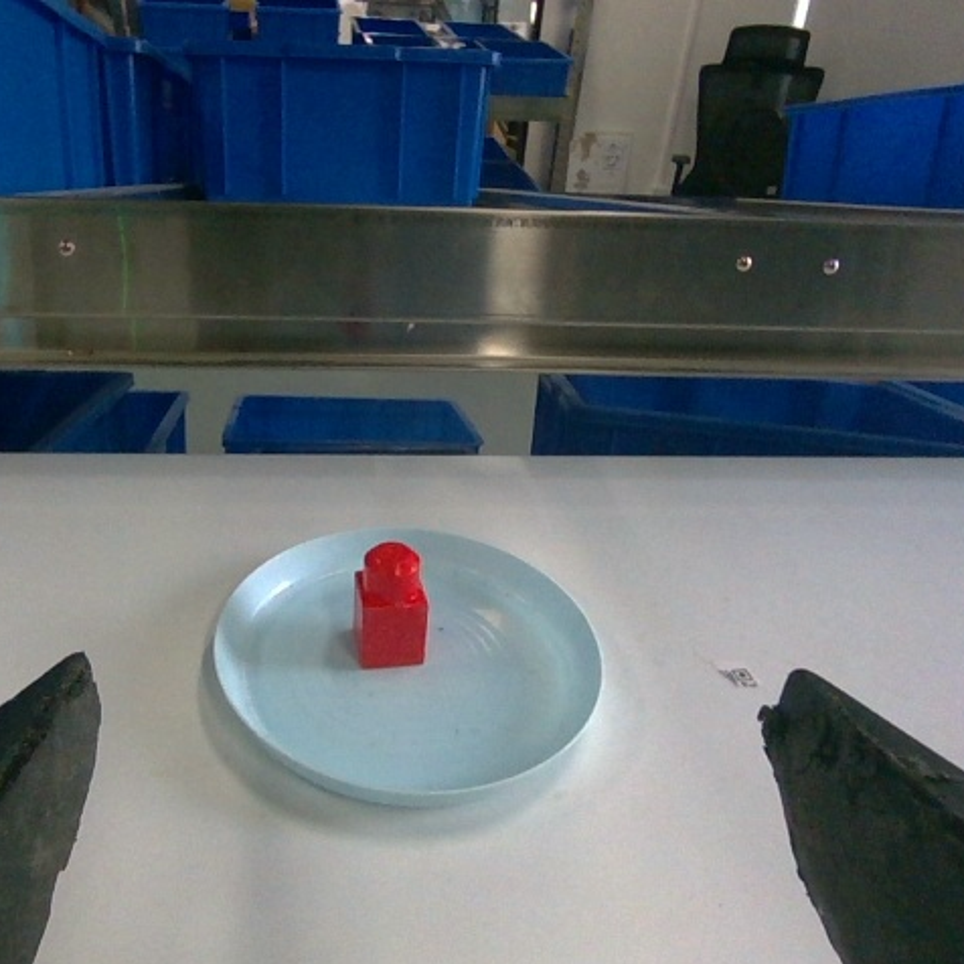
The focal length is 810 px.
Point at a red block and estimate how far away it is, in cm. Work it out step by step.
Pixel: (391, 606)
Opposite edges: (392, 541), (392, 667)
Apparent span = 667 - 541 = 126 px
Actual span ~ 6.2 cm
Depth = focal length * actual span / apparent span = 810 * 6.2 / 126 = 39.9 cm
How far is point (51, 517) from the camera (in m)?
0.501
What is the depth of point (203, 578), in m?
0.450
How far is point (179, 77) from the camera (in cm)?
96.5
